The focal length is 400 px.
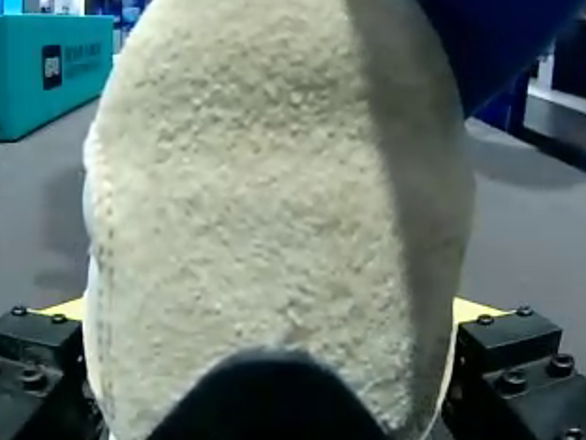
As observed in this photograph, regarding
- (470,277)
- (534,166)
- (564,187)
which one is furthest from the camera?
(534,166)

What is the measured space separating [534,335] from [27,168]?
36.4cm

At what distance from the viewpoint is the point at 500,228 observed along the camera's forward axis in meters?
0.24

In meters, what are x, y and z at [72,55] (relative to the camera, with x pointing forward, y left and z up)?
(0.462, 0.314, 0.219)

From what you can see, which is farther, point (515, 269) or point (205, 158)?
point (515, 269)

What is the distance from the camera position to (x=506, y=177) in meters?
0.32

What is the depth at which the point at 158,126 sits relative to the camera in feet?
0.17

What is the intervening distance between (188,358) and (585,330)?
177 millimetres

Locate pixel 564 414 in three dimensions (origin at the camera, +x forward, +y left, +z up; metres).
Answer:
(0.048, -0.043, -0.034)

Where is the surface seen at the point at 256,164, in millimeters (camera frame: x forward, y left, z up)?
(50, 5, 7)

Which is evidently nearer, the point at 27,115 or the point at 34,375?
the point at 34,375

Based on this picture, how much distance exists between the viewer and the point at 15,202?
23.5 centimetres

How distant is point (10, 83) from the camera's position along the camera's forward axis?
0.33 meters

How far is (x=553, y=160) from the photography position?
1.228ft

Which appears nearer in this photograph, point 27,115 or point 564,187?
point 564,187

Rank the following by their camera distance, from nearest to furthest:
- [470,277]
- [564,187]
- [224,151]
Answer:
[224,151]
[470,277]
[564,187]

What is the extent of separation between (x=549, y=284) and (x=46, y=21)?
1.798 ft

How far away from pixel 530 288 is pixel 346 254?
0.565 feet

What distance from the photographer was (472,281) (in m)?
0.19

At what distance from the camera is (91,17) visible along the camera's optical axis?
500 mm

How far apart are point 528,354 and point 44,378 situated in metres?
0.09

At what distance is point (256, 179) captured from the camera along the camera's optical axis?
0.165ft

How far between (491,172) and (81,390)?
0.36 m
